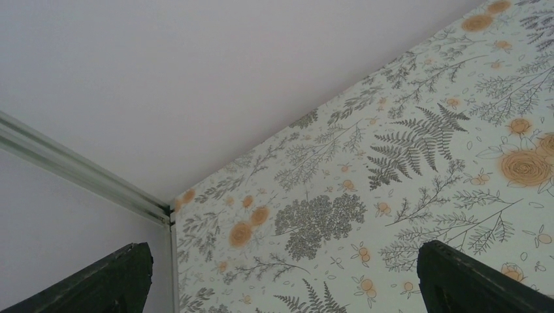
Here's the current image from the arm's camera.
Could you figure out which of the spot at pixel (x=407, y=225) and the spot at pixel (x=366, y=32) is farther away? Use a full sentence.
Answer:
Of the two, the spot at pixel (x=407, y=225) and the spot at pixel (x=366, y=32), the farther is the spot at pixel (x=366, y=32).
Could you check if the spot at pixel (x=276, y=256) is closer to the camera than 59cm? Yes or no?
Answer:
Yes.
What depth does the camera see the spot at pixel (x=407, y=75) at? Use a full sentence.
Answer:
The camera is separated from the spot at pixel (x=407, y=75) by 44.8cm.
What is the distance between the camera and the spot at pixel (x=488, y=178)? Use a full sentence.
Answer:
The spot at pixel (x=488, y=178) lies at roughly 31.3cm from the camera.
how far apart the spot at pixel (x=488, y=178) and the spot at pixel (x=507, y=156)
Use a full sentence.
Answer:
The distance of the spot at pixel (x=488, y=178) from the spot at pixel (x=507, y=156) is about 3.4cm.
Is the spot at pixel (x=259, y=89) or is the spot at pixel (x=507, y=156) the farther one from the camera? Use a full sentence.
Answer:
Looking at the spot at pixel (x=259, y=89) and the spot at pixel (x=507, y=156), the one further back is the spot at pixel (x=259, y=89).
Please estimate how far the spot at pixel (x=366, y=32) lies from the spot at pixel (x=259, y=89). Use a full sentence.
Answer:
As the crow flies, the spot at pixel (x=366, y=32) to the spot at pixel (x=259, y=89) is 19.1cm.
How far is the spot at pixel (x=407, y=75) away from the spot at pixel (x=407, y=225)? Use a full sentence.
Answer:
As the crow flies, the spot at pixel (x=407, y=75) to the spot at pixel (x=407, y=225) is 25.0cm.
